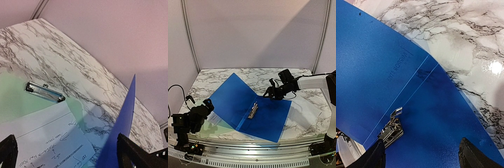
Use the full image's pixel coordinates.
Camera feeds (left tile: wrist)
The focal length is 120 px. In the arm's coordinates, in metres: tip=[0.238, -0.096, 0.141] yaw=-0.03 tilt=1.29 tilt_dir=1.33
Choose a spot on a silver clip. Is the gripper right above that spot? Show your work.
Silver clip: at (45, 92)
Where the gripper would land: (25, 156)
Error right in the image ≈ 0.019 m
Error up in the image ≈ 0.147 m
Image right, in the arm's axes = (cos(yaw), sin(yaw)) = (cos(-0.03), sin(-0.03)) = (1.000, -0.030)
Image up, in the arm's axes = (-sin(yaw), cos(yaw)) = (0.030, 1.000)
Move = error right × image right + error up × image up = 0.019 × (1.000, -0.030) + 0.147 × (0.030, 1.000) = (0.023, 0.146) m
Goal = tip + move = (0.238, -0.096) + (0.023, 0.146) = (0.261, 0.050) m
Distance to move = √(0.023² + 0.146²) = 0.148 m
Lined up (within 0.02 m)? 0.148 ≥ 0.02, so no
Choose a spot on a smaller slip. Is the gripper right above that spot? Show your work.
Smaller slip: at (43, 140)
Where the gripper would land: (25, 156)
Error right in the image ≈ 0.029 m
Error up in the image ≈ 0.037 m
Image right, in the arm's axes = (cos(yaw), sin(yaw)) = (cos(-0.03), sin(-0.03)) = (1.000, -0.030)
Image up, in the arm's axes = (-sin(yaw), cos(yaw)) = (0.030, 1.000)
Move = error right × image right + error up × image up = 0.029 × (1.000, -0.030) + 0.037 × (0.030, 1.000) = (0.030, 0.036) m
Goal = tip + move = (0.238, -0.096) + (0.030, 0.036) = (0.268, -0.060) m
Distance to move = √(0.030² + 0.036²) = 0.047 m
Lined up (within 0.02 m)? 0.047 ≥ 0.02, so no
